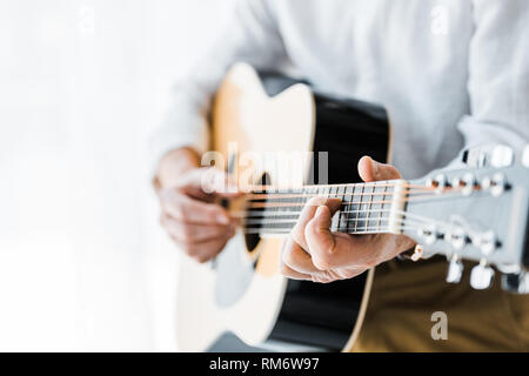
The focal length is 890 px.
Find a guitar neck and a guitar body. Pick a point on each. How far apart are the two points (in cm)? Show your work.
Guitar neck: at (346, 220), depth ≈ 106.3 cm
Guitar body: at (254, 256), depth ≈ 136.6 cm
Difference in the image plane ≈ 13.2 cm
Depth difference = 136.6 - 106.3 = 30.3 cm
Straight-line distance = √(difference in the image plane² + depth difference²) = √(13.2² + 30.3²) = 33.1 cm
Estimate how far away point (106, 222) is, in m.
1.896
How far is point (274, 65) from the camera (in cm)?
165.3
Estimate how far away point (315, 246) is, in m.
1.058
